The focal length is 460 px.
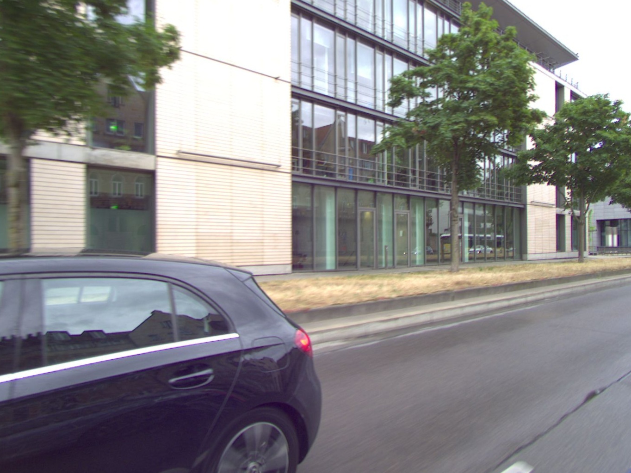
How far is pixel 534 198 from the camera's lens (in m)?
36.4

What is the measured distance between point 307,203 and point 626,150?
19392mm

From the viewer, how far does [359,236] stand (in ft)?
74.2

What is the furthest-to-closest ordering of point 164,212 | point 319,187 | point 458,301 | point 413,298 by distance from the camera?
point 319,187 > point 164,212 > point 458,301 > point 413,298

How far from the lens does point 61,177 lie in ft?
41.8

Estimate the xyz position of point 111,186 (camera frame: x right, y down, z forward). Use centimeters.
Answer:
(-706, -166, 1539)

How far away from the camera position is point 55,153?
41.4 ft

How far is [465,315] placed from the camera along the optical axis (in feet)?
30.5

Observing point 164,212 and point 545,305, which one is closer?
point 545,305

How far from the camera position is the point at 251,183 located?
692 inches

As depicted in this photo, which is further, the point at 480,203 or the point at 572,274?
the point at 480,203

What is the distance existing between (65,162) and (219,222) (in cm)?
553

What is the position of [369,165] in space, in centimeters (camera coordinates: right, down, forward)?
(289, -371, 2516)

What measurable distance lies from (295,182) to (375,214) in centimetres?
534

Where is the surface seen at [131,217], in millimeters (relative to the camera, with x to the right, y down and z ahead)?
(-6085, -606, 14760)

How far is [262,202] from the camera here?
58.8 feet

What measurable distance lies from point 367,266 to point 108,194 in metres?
12.3

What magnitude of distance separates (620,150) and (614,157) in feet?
7.76

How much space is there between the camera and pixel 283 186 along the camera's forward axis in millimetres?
18690

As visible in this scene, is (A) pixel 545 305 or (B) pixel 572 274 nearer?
(A) pixel 545 305

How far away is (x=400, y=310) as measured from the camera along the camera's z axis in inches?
322

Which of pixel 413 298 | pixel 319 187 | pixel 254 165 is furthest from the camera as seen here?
pixel 319 187

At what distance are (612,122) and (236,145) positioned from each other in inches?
873
